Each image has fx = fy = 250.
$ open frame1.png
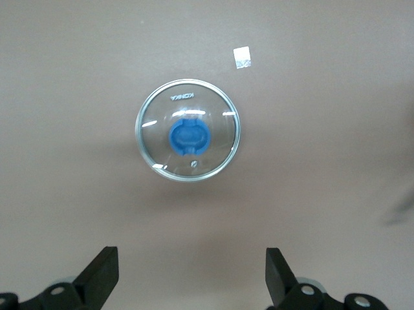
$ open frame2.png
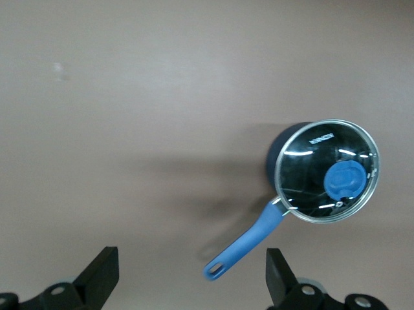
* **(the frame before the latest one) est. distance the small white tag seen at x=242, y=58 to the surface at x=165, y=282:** 44.5 cm
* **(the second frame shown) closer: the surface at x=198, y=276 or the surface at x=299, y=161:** the surface at x=299, y=161
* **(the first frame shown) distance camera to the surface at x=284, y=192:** 46.7 cm
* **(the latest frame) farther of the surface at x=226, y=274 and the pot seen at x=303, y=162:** the surface at x=226, y=274
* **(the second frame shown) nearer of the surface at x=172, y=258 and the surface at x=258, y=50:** the surface at x=258, y=50
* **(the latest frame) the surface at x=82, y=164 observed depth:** 45.7 cm
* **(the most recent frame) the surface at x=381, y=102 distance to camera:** 46.0 cm
